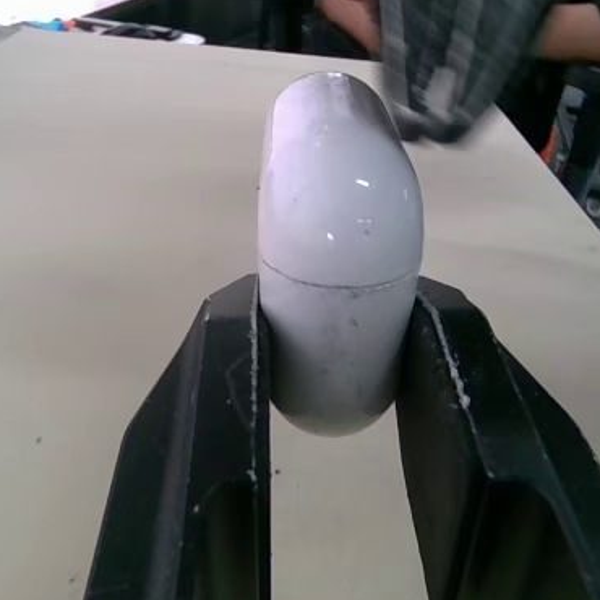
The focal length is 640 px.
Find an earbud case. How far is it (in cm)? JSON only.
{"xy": [338, 239], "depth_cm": 7.1}
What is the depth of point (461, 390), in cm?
6.6
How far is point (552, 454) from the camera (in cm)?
6.2
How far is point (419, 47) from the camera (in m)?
0.072
